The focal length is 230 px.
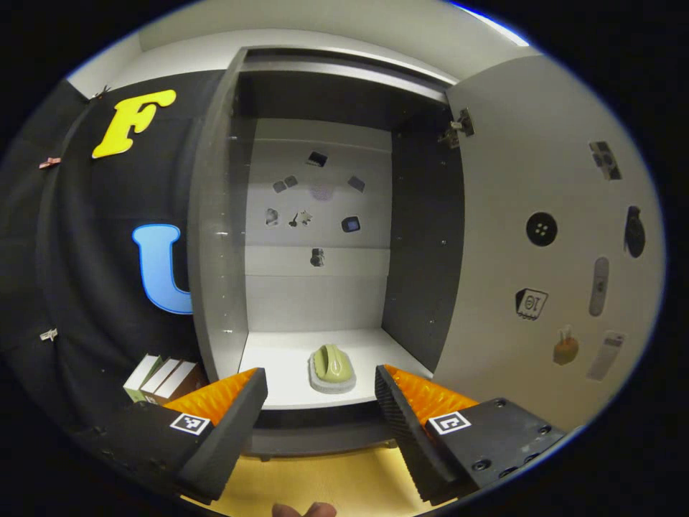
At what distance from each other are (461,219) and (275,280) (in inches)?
16.69

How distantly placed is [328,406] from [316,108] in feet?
2.243

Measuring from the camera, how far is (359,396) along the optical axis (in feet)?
1.042

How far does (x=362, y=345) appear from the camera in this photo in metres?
0.510

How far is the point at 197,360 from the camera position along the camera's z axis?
58.2 centimetres

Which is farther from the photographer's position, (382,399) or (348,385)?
(348,385)

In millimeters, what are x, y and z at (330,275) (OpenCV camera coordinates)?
(-34, 47, 563)

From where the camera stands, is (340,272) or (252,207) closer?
(252,207)

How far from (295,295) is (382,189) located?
1.269 ft

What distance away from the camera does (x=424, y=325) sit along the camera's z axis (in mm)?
430

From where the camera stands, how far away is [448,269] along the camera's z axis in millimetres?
377

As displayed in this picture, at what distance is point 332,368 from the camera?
34.9 centimetres

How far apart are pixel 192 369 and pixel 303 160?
2.147 feet

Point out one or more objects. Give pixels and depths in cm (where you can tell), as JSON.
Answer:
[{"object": "yellow wooden worktop", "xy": [307, 482]}, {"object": "white bottom shelf", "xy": [281, 359], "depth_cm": 41.5}, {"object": "pale grey cabinet door", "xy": [530, 238]}, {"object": "tall dark-sided cabinet", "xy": [213, 238], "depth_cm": 25.6}]

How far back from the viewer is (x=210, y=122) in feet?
0.609

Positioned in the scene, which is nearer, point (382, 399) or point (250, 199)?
point (382, 399)

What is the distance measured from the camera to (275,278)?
523mm

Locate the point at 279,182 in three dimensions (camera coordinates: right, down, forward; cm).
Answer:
(-15.6, -21.5, 51.9)
